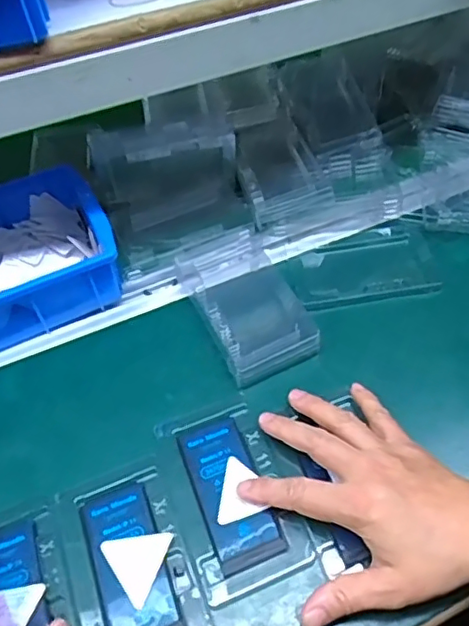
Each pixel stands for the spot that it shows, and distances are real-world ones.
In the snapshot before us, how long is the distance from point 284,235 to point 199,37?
21.1 cm

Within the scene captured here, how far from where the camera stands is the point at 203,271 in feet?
1.690

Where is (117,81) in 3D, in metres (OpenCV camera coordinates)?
(-0.078, -0.155, 0.384)

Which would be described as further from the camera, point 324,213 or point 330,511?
point 324,213

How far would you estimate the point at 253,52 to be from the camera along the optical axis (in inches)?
15.95

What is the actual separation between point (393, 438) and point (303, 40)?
294 millimetres

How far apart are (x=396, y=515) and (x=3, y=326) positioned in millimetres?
324

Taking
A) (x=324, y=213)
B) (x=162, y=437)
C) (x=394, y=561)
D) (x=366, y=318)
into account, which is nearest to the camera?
(x=394, y=561)

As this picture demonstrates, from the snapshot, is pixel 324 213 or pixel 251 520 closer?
pixel 251 520

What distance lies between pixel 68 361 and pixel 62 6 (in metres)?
0.263

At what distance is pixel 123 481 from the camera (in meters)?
0.417

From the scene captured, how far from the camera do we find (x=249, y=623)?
1.204 feet

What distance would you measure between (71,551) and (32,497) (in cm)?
5.0

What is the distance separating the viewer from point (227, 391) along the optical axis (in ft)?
1.487

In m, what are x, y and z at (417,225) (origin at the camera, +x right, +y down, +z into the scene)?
(0.174, -0.083, 0.539)

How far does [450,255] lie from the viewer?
526 mm

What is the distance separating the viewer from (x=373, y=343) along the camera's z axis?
0.472 m

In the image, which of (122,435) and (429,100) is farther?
(429,100)

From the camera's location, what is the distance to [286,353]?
457 millimetres

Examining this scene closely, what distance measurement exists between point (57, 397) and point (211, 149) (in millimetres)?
253

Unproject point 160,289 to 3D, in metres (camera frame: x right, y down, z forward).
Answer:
(-0.066, -0.022, 0.524)

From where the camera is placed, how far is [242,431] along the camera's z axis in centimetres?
43.0

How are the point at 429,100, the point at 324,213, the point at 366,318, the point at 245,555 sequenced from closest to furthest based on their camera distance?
the point at 245,555
the point at 366,318
the point at 324,213
the point at 429,100
